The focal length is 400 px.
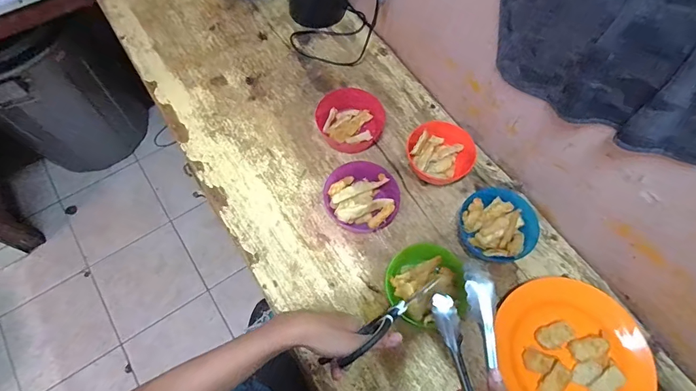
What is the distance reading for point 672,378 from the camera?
553 millimetres

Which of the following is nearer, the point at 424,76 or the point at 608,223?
the point at 608,223

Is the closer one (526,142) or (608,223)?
(608,223)

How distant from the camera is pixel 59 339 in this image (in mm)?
1257

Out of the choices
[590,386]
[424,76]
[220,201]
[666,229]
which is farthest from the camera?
[424,76]

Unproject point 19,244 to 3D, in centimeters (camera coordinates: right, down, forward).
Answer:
(-104.5, 15.7, 128.7)

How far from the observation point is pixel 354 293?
0.604 m

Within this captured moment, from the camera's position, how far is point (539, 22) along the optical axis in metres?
0.479

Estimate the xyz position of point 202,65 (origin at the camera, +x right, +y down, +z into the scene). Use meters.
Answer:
(-0.281, -0.252, 0.781)

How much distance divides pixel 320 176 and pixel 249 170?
0.397ft

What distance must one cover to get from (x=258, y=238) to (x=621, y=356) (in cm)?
54.2

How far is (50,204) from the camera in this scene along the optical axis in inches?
55.84

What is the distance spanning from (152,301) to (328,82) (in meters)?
0.975

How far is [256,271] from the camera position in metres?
0.613

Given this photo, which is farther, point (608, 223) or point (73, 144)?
point (73, 144)

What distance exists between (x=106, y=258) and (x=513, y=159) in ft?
4.270

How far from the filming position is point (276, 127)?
0.725 meters

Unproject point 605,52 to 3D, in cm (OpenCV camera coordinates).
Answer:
(27.0, -15.0, 42.4)

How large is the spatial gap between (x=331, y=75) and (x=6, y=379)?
4.461 feet

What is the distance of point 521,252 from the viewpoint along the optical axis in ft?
1.972

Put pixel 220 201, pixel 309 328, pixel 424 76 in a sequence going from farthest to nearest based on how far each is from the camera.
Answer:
pixel 424 76
pixel 220 201
pixel 309 328

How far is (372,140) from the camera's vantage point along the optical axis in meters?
0.709

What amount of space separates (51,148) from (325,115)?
3.632 ft
